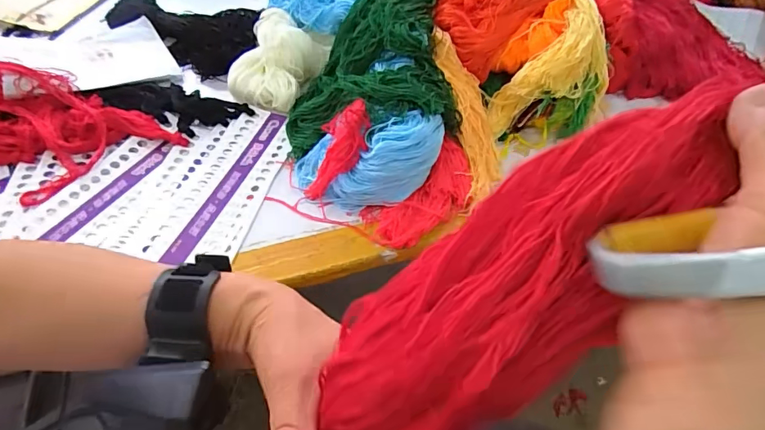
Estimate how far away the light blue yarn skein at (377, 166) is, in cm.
49.5
